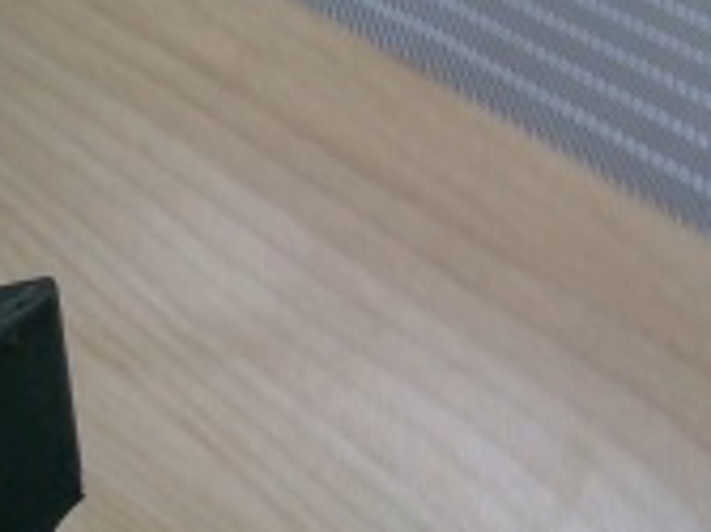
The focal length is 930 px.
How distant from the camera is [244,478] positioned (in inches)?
7.72

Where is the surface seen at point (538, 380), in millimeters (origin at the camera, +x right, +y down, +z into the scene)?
(40, 25, 200)

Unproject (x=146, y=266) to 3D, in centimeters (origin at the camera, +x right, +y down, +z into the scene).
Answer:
(-4.9, 0.0, 22.9)

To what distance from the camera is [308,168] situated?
0.785 feet

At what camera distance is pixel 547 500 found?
186 millimetres

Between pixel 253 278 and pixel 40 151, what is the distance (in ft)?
0.242

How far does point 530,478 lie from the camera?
0.619 ft

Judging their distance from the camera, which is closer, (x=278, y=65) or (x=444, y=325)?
(x=444, y=325)

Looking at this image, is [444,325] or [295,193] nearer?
[444,325]

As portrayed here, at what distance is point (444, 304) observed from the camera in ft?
0.699

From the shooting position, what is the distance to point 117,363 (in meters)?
0.214

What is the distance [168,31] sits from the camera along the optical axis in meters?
0.273

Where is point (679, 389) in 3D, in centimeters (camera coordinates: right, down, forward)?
(7.0, 2.7, 19.5)

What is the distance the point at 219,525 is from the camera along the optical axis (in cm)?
19.1

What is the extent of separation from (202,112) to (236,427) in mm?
93

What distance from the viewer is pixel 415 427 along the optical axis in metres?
0.198

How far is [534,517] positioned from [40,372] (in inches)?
5.03

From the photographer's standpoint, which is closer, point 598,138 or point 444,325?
point 444,325

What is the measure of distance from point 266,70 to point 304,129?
0.083 ft

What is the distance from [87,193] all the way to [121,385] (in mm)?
57

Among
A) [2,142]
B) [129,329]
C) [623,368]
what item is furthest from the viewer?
[2,142]

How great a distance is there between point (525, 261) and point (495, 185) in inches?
0.94

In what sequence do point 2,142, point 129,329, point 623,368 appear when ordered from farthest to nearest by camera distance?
point 2,142 → point 129,329 → point 623,368
